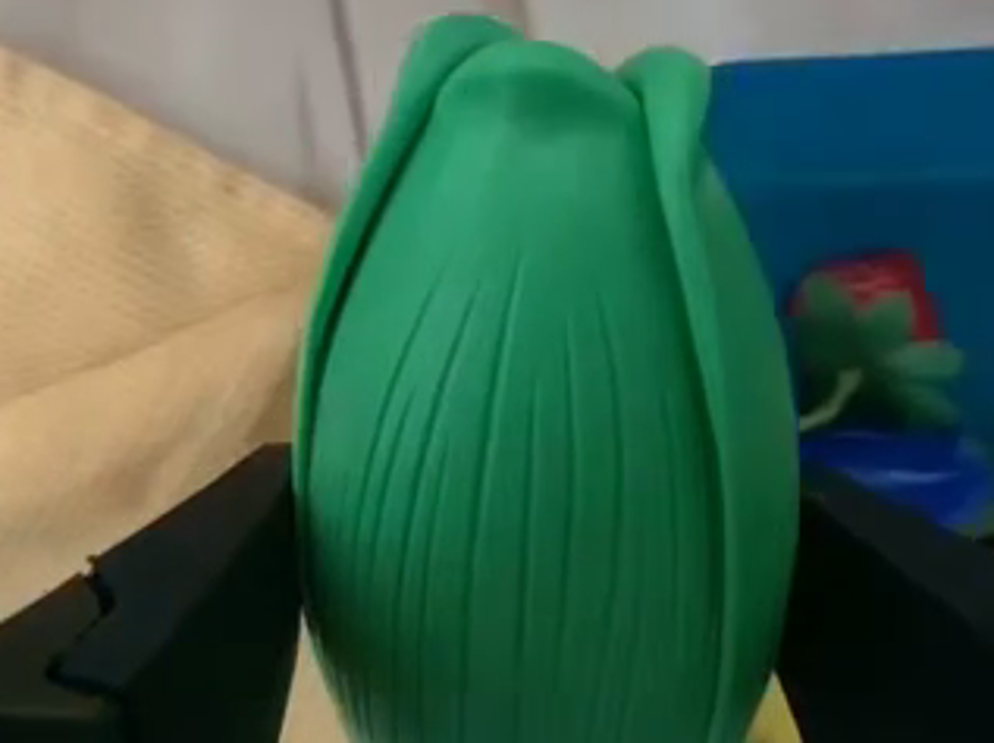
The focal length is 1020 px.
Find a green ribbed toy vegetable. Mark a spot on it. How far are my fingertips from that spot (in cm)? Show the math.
Where the fingertips would meet: at (527, 492), depth ≈ 11.0 cm
Green ribbed toy vegetable: at (550, 431), depth ≈ 7.6 cm
Ahead = object depth - fingertip depth = 7.6 - 11.0 = -3.4 cm
Right of the fingertips ≈ -0.1 cm
Down from the fingertips ≈ -1.0 cm
Distance = √(ahead² + right² + down²) = √((-3.4)² + (-0.1)² + (-1.0)²) = 3.5 cm
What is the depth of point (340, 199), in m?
0.245
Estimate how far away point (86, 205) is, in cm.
24.6
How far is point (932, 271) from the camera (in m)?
0.224
